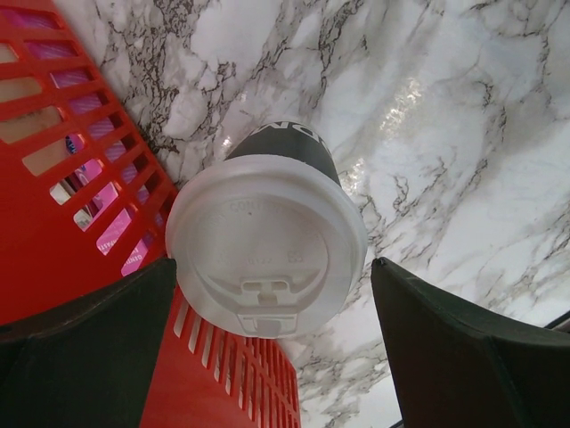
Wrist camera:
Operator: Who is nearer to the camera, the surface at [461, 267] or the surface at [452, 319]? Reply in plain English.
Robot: The surface at [452, 319].
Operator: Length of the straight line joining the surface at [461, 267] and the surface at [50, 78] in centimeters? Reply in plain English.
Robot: Around 31.2 cm.
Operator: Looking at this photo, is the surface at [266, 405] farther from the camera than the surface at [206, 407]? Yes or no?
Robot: Yes.
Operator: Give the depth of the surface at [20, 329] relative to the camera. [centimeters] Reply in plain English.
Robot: 7.3 cm.
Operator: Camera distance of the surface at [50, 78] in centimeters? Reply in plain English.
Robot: The depth is 17.0 cm.
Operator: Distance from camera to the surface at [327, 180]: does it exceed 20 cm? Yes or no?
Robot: No.
